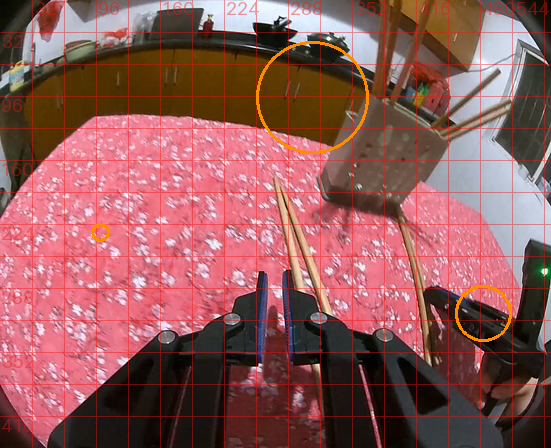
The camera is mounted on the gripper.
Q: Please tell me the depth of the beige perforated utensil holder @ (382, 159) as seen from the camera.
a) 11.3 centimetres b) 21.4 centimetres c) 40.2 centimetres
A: b
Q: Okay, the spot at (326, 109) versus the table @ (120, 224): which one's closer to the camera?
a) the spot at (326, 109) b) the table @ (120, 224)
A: b
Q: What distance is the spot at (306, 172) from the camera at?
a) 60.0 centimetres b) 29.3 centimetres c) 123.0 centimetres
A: b
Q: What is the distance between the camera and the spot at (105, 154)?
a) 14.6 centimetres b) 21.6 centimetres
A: b
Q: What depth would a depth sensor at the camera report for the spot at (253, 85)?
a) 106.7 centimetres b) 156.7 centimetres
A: a
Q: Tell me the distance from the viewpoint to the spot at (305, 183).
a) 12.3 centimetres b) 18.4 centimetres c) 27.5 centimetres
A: c
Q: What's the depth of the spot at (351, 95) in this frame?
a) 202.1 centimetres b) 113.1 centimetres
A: b
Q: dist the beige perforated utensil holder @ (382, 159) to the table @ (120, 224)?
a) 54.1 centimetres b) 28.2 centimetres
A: b
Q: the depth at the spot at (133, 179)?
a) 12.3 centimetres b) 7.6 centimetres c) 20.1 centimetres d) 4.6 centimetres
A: c
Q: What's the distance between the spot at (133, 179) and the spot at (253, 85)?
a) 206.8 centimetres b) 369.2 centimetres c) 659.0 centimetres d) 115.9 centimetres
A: d
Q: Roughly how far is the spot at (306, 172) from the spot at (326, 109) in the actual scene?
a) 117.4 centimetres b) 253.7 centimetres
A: a
